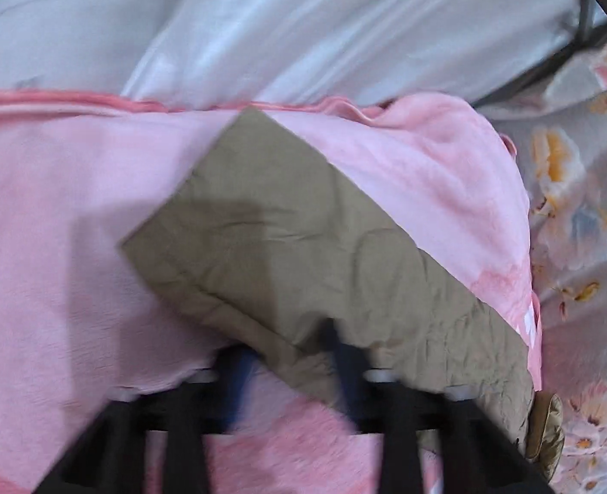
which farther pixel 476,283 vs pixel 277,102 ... pixel 476,283
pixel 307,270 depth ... 127 mm
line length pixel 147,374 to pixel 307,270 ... 86 mm
